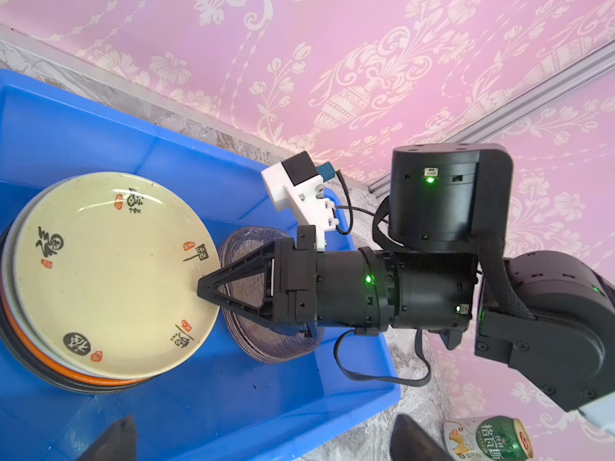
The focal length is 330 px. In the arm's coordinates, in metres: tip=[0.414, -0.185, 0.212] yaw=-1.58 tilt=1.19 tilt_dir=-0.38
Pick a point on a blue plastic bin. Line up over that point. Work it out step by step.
Blue plastic bin: at (230, 416)
Spot straight below the gripper: (62, 459)
Gap right in the image: about 0.133 m
Gap up in the image: about 0.034 m
Image right, in the arm's axes = (cos(yaw), sin(yaw)) = (cos(-1.58), sin(-1.58)) = (-0.009, -1.000)
Image up, in the arm's axes = (-sin(yaw), cos(yaw)) = (1.000, -0.009)
Move = gap right * image right + gap up * image up = 0.133 * (-0.009, -1.000) + 0.034 * (1.000, -0.009) = (0.033, -0.133) m
Goal = tip + move = (0.414, -0.185) + (0.033, -0.133) = (0.447, -0.318) m
Length of the move = sqrt(0.033^2 + (-0.133)^2) = 0.137 m
Lined up before the move (within 0.02 m)? 0.137 >= 0.02, so no
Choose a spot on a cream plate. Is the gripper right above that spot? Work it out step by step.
Cream plate: at (114, 251)
Spot straight below the gripper: (62, 459)
Gap right in the image: about -0.011 m, ignoring height (the point only appears right of the landing spot because of the viewpoint)
Gap up in the image: about 0.130 m
Image right, in the arm's axes = (cos(yaw), sin(yaw)) = (cos(-1.58), sin(-1.58)) = (-0.009, -1.000)
Image up, in the arm's axes = (-sin(yaw), cos(yaw)) = (1.000, -0.009)
Move = gap right * image right + gap up * image up = -0.011 * (-0.009, -1.000) + 0.130 * (1.000, -0.009) = (0.130, 0.010) m
Goal = tip + move = (0.414, -0.185) + (0.130, 0.010) = (0.544, -0.175) m
Length of the move = sqrt(0.130^2 + 0.010^2) = 0.130 m
Lined up (within 0.02 m)? 0.130 >= 0.02, so no
